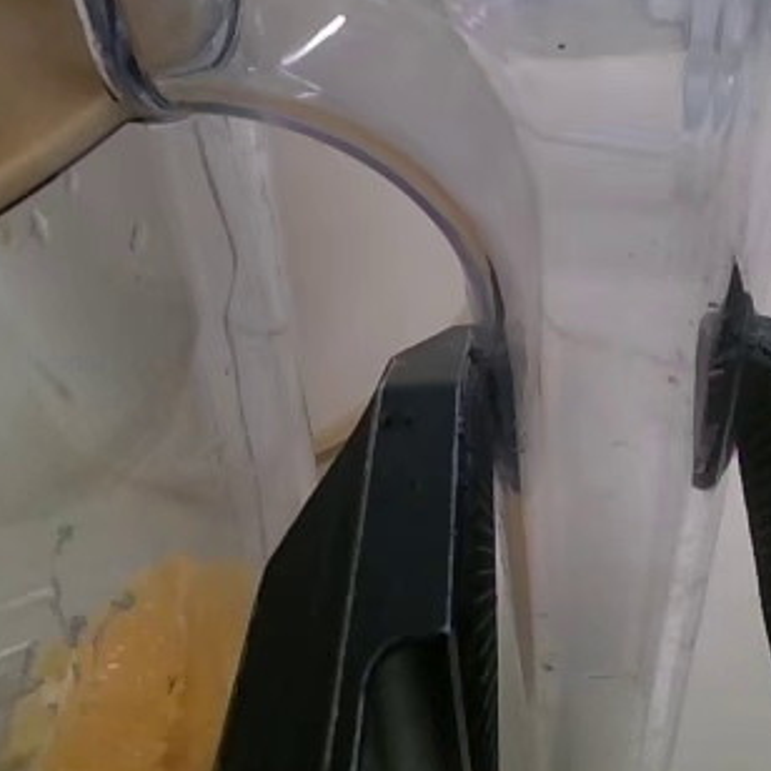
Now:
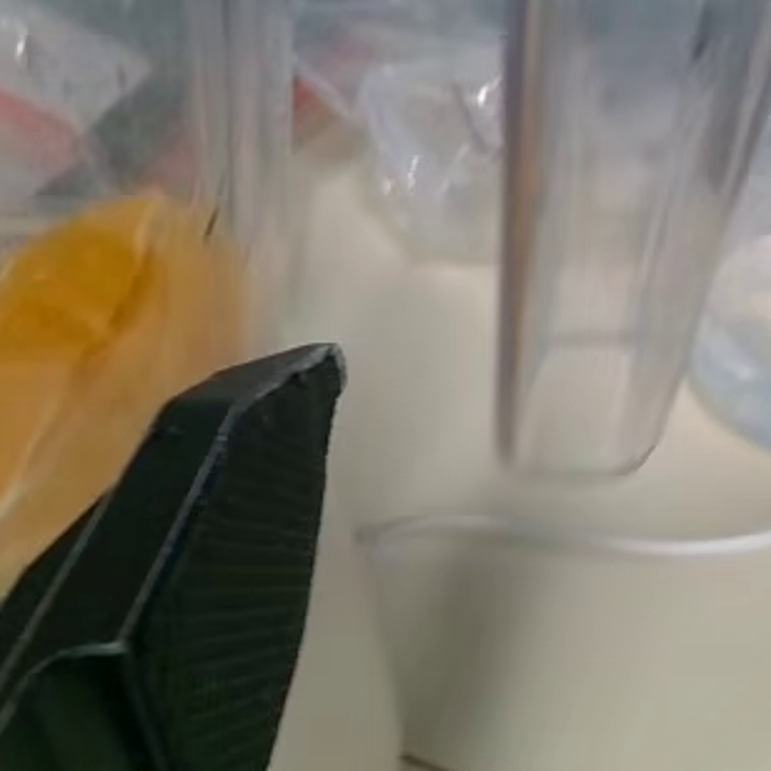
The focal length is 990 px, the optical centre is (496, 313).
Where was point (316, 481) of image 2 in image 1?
on the gripper
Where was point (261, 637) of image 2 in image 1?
on the gripper
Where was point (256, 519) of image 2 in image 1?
on the gripper
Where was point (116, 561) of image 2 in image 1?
on the gripper
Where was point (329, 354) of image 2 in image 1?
on the gripper
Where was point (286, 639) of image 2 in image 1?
on the gripper
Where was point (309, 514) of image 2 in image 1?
on the gripper
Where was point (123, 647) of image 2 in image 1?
on the gripper
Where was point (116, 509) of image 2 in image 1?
on the gripper
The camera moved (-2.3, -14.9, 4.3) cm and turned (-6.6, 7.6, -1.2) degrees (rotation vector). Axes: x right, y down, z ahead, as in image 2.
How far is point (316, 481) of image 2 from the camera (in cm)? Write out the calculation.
Match in image 1: it moves with the camera, so can't triangulate
Depth by eye ≈ 9.4 cm
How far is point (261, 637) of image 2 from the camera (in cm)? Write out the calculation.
Match in image 1: it moves with the camera, so can't triangulate
Depth by eye ≈ 7.5 cm
